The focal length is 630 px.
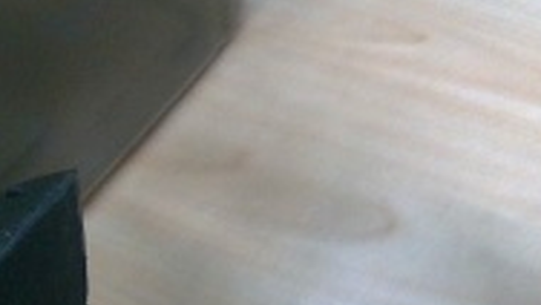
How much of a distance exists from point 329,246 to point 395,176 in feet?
0.084

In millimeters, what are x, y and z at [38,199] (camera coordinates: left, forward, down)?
(31, 84, 6)

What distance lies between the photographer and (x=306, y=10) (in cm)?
19.9

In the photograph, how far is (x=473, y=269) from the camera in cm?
13.9

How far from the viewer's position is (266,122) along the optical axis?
17.1cm

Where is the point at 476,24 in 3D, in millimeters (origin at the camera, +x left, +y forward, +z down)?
(-61, 188, -38)

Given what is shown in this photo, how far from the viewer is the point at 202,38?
0.638 ft

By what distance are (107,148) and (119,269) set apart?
0.126 feet

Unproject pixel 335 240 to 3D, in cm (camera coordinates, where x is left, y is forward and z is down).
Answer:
(-1.5, 14.6, 2.1)

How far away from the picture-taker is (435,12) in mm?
193

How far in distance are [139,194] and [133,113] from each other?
0.028 meters

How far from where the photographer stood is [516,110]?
0.166m

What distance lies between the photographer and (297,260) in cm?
14.4

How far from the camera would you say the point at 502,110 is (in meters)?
0.166

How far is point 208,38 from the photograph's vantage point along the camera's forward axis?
195 mm

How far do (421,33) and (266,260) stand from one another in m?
0.087

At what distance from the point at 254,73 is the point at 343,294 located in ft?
0.244

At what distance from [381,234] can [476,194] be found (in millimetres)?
26
